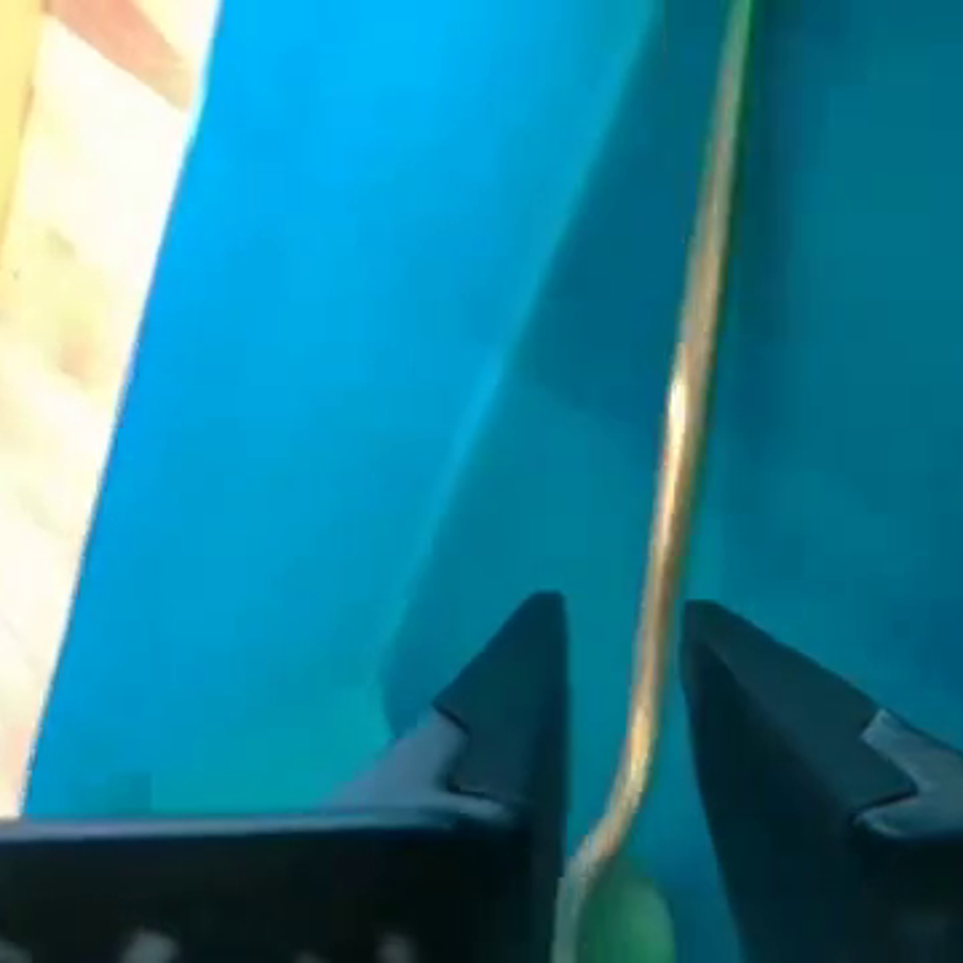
Q1. How far is it, along the gripper's heading, from the fingertips to the gold spoon at <678, 426>?
A1. 27 millimetres

Q2. How much should the hand move up or down, in its own frame, to line up with the gold spoon at <678, 426>?
A2. 18 millimetres up

Q3. What's the horizontal offset of the gold spoon at <678, 426> from the tool tip in this view?
A3. 6 millimetres right

